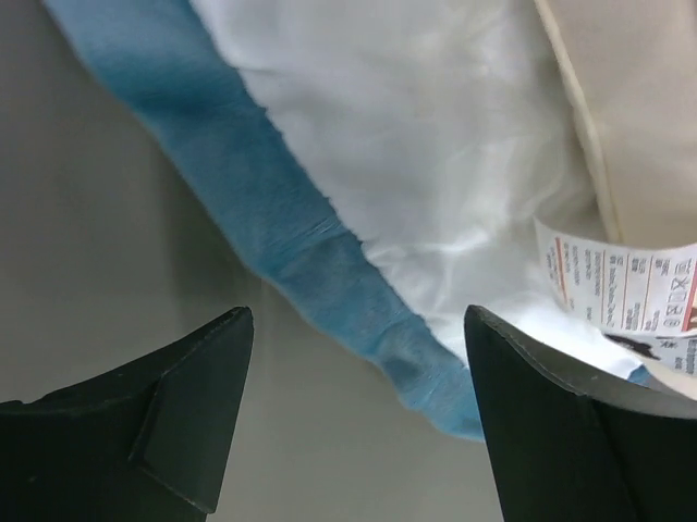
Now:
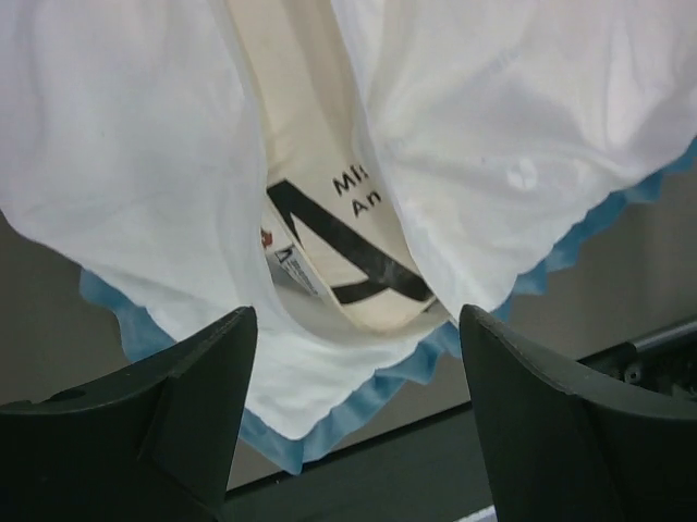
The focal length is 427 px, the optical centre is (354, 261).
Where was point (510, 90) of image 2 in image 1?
out of view
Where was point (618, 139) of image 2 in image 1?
out of view
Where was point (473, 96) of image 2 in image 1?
out of view
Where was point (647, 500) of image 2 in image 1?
on the gripper
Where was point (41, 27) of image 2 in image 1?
out of view
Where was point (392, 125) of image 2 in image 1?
out of view
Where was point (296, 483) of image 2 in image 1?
out of view
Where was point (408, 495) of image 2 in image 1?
out of view
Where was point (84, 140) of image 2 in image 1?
out of view
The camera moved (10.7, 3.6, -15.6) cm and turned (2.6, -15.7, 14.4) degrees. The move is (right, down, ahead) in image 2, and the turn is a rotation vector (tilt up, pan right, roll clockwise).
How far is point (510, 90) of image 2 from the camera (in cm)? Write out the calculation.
Same point in image 1: out of view, so can't triangulate
Estimated depth ~ 23.5 cm
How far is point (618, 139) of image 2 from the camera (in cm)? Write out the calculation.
Same point in image 1: out of view, so can't triangulate
Estimated depth ~ 27.2 cm
